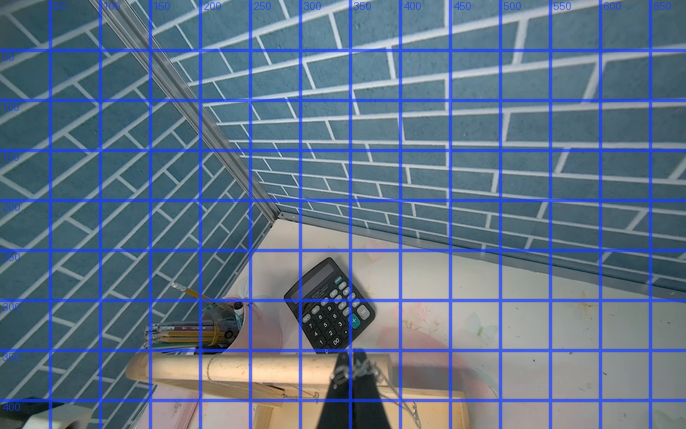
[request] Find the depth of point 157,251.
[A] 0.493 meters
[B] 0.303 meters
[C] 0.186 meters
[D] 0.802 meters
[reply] A
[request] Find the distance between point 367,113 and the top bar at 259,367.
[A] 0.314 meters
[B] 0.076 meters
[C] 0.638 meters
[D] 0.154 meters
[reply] A
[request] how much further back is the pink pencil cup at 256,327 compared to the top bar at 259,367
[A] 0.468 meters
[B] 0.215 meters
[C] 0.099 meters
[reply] B
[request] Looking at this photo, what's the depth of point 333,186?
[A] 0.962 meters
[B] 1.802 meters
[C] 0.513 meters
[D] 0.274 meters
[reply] C
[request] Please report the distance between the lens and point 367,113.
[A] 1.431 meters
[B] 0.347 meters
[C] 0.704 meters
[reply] B
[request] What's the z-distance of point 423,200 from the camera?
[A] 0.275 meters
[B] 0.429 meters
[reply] B
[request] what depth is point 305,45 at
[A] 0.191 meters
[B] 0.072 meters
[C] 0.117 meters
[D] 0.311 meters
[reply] D
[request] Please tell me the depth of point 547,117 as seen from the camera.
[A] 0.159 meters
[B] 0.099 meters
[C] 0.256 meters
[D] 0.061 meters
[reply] C
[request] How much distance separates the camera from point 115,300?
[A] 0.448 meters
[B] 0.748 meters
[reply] A
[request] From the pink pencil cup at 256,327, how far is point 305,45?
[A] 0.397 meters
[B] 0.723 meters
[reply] A
